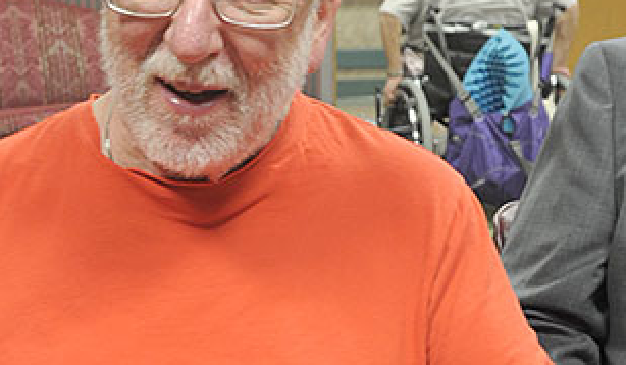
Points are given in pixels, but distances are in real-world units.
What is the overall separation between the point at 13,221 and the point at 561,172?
645 mm

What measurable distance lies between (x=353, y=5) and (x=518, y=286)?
7.39m

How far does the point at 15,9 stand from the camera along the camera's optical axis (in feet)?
20.7

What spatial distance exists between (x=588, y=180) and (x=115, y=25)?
0.61m

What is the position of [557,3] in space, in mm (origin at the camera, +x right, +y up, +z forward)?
(1052, 771, 5279)

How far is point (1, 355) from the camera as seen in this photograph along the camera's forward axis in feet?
3.61

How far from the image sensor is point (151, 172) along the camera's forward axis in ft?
3.87

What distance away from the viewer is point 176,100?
44.3 inches

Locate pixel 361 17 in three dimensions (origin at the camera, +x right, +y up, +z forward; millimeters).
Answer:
(347, 1172, 8739)

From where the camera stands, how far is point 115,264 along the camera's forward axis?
3.73ft

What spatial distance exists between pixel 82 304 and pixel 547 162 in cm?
63

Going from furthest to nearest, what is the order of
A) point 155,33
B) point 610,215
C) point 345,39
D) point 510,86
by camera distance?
point 345,39
point 510,86
point 610,215
point 155,33

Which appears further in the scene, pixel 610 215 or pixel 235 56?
pixel 610 215

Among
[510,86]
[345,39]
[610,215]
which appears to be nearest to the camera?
[610,215]

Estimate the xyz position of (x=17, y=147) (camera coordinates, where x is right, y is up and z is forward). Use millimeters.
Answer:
(-289, 34, 1212)

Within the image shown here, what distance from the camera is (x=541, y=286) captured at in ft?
4.71

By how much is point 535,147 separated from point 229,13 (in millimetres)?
3558

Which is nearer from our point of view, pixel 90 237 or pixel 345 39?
pixel 90 237

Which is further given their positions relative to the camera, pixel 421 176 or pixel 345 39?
pixel 345 39

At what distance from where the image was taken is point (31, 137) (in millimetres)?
1220

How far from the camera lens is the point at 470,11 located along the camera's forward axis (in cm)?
507

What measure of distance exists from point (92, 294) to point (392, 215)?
0.95 ft

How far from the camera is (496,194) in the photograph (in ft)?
15.2
